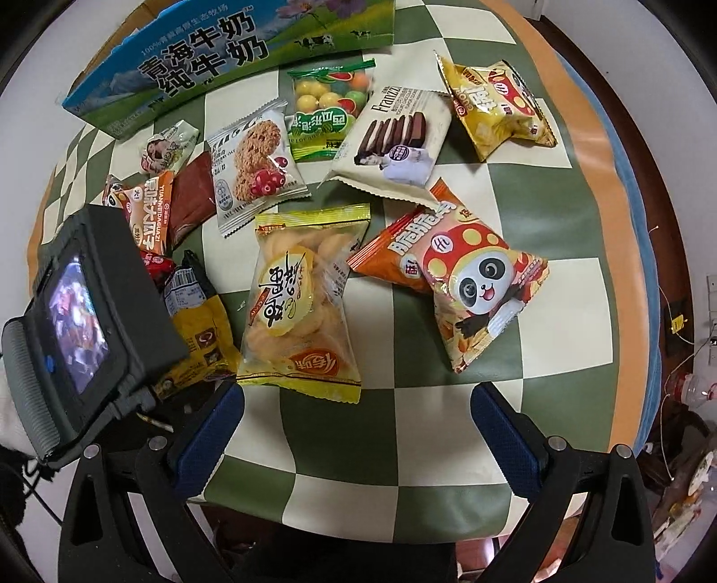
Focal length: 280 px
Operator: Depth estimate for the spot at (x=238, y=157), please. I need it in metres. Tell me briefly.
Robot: The camera is separated from the spot at (x=238, y=157) by 0.172 metres.
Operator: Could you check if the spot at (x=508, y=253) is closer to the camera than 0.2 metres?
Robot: Yes.
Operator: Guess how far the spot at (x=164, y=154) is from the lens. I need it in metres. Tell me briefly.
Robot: In camera coordinates, the spot at (x=164, y=154) has a depth of 0.182 metres.
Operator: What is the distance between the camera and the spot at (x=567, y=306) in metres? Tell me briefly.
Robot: Relative to the camera, the spot at (x=567, y=306) sits at a depth of 0.144 metres.
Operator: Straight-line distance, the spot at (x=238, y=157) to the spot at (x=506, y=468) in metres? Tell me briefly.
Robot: The spot at (x=238, y=157) and the spot at (x=506, y=468) sit about 0.242 metres from each other.
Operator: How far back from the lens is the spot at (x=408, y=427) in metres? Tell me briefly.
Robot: The z-distance from the camera to the spot at (x=408, y=427) is 0.161 metres.
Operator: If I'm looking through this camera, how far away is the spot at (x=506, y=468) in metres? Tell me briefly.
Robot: The z-distance from the camera to the spot at (x=506, y=468) is 0.077 metres.
